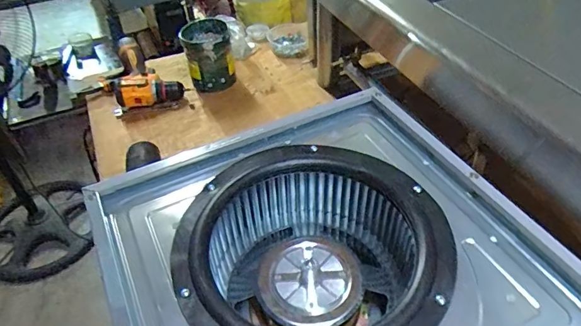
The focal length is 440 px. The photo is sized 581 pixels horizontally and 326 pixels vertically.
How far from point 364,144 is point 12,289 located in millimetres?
1448

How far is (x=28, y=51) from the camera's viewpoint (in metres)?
1.96

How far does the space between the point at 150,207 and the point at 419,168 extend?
326mm

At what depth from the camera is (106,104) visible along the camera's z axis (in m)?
0.95

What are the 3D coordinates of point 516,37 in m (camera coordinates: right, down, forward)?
(0.363, -0.202, 0.710)

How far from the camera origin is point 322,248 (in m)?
0.55

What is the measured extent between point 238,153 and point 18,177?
1.35 metres

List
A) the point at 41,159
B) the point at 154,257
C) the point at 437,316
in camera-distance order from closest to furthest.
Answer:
1. the point at 437,316
2. the point at 154,257
3. the point at 41,159

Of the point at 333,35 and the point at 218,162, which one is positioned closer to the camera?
the point at 218,162

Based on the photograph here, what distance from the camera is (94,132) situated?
939mm

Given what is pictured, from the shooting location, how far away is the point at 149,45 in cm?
195.1

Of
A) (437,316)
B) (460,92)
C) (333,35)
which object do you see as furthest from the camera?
(333,35)

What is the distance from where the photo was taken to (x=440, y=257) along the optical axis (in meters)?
0.44

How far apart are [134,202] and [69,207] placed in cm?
133.0

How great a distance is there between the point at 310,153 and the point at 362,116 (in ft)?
0.34

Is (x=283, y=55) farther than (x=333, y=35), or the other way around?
(x=283, y=55)

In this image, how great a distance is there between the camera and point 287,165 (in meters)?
0.55

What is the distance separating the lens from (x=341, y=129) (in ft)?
1.99

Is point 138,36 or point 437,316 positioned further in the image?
point 138,36

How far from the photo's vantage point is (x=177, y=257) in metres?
0.46

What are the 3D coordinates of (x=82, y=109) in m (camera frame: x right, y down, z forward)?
(-0.824, -0.213, 1.749)

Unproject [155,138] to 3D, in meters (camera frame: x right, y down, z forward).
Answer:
(-0.274, -0.051, 0.898)

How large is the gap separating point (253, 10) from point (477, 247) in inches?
38.13
